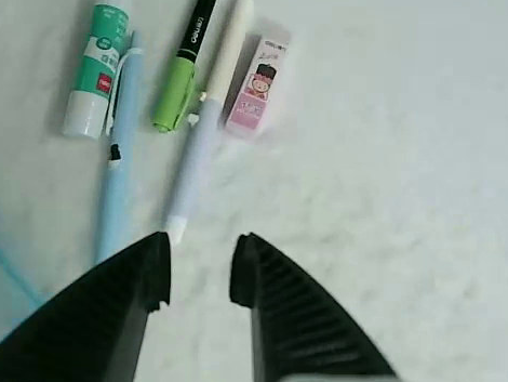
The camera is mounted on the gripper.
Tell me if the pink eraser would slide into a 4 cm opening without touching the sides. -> yes
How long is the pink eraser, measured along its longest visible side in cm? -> 8 cm
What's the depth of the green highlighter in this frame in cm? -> 29 cm
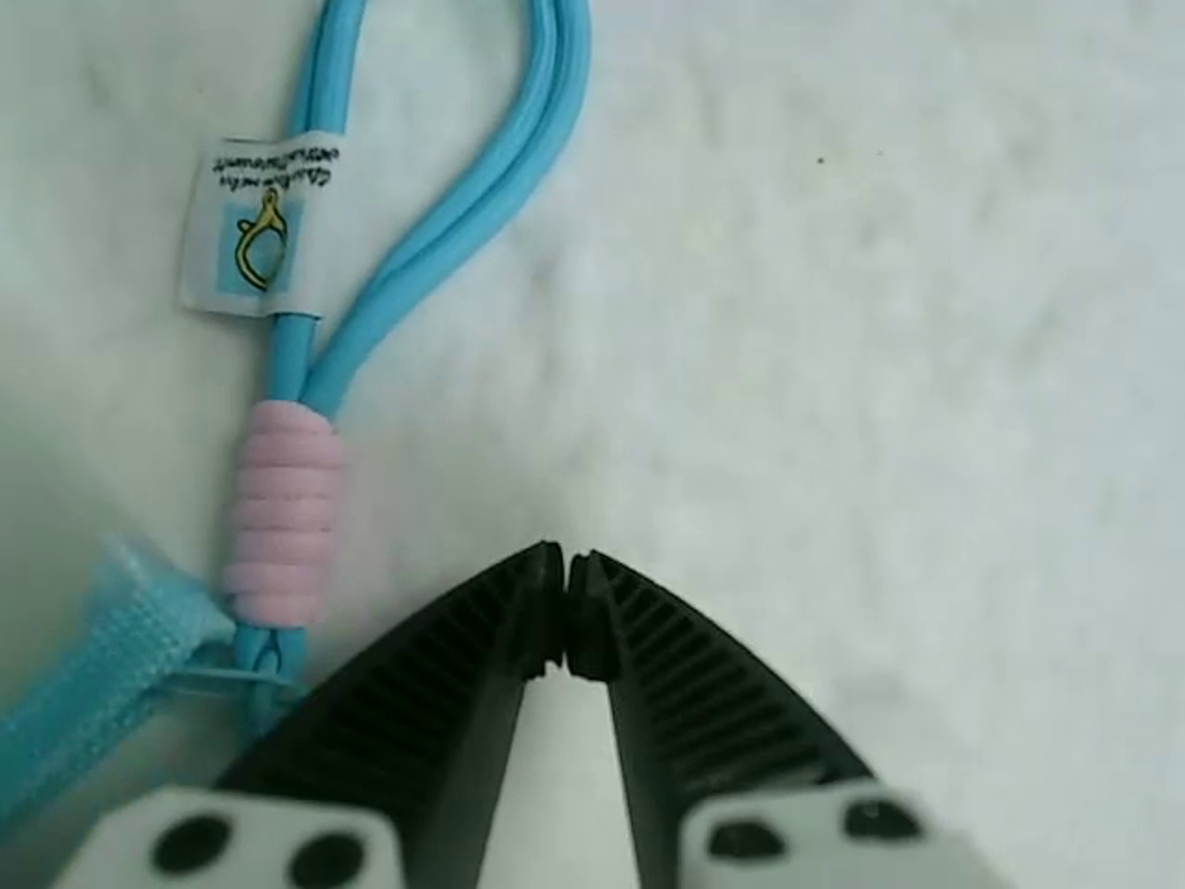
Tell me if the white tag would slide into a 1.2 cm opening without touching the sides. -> no
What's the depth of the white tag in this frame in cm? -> 16 cm
